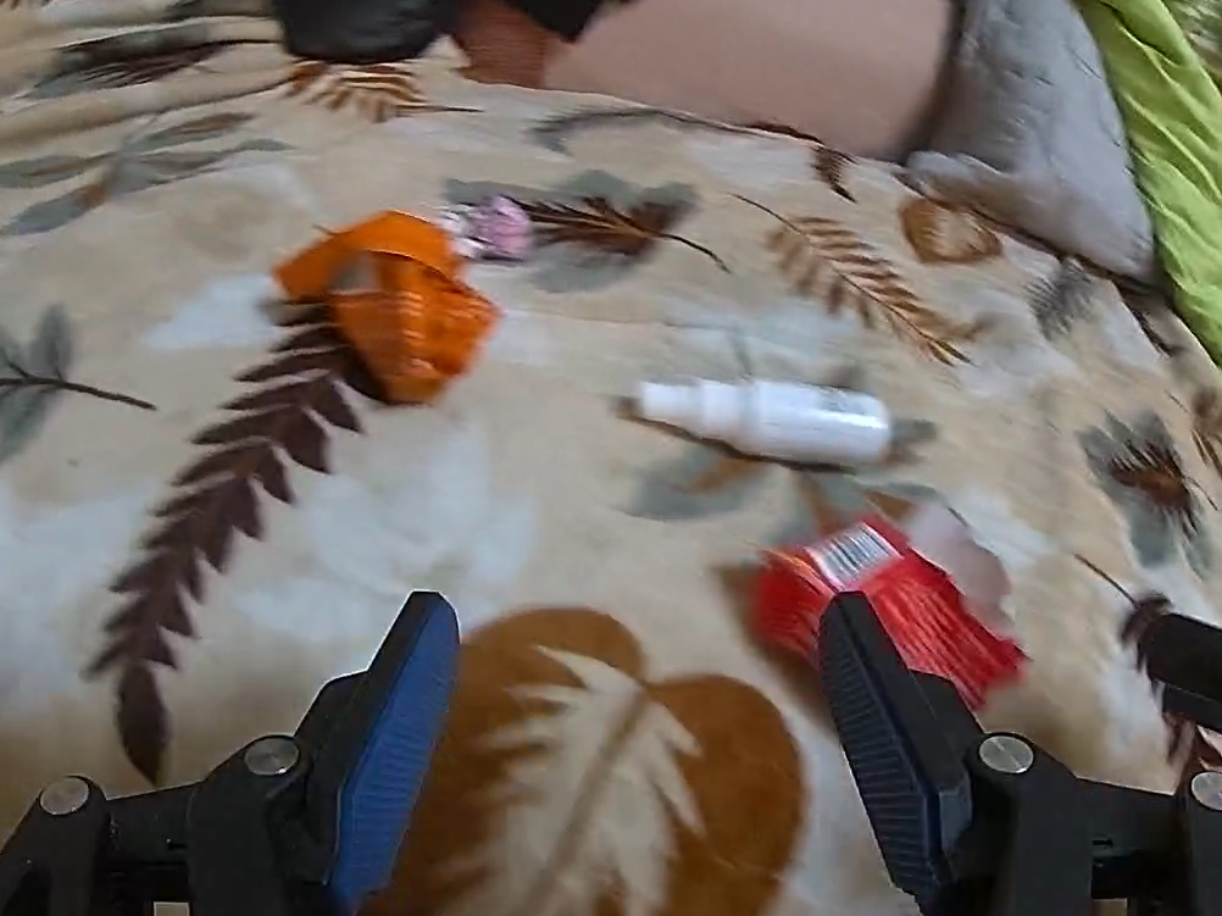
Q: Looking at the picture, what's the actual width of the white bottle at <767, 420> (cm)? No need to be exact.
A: about 3 cm
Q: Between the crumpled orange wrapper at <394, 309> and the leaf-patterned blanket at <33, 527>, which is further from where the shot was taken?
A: the crumpled orange wrapper
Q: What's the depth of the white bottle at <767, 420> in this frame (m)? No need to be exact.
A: about 0.28 m
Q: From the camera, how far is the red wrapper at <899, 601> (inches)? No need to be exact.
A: about 9 in
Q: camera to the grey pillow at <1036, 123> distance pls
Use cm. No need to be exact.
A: about 57 cm
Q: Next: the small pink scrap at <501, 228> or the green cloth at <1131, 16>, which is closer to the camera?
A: the small pink scrap
